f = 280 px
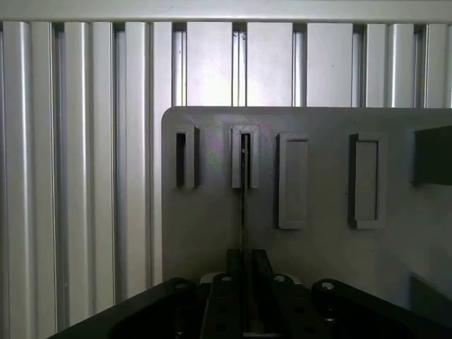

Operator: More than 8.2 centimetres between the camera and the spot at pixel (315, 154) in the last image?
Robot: Yes.
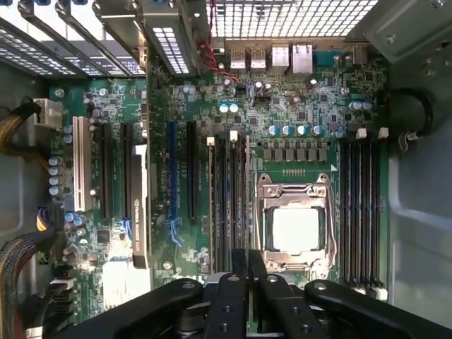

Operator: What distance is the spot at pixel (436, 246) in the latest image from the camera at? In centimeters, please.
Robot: 20.7
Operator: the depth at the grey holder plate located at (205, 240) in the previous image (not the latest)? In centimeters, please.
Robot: 17.8
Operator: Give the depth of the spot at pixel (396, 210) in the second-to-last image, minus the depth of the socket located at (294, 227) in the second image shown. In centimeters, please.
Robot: -8.2
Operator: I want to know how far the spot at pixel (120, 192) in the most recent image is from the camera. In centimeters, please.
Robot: 25.8
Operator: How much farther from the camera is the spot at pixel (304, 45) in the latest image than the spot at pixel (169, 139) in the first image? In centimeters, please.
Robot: 7.7
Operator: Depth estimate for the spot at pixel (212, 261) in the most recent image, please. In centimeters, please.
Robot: 25.9
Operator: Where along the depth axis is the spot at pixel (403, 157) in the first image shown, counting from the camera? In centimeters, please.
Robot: 17.6
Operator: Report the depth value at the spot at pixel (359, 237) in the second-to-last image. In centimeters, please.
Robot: 17.7
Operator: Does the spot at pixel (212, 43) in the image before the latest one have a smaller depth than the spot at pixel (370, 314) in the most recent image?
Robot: No.
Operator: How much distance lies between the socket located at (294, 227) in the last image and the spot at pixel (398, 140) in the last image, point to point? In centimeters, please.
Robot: 12.3
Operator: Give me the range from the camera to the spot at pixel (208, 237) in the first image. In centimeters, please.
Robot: 17.8
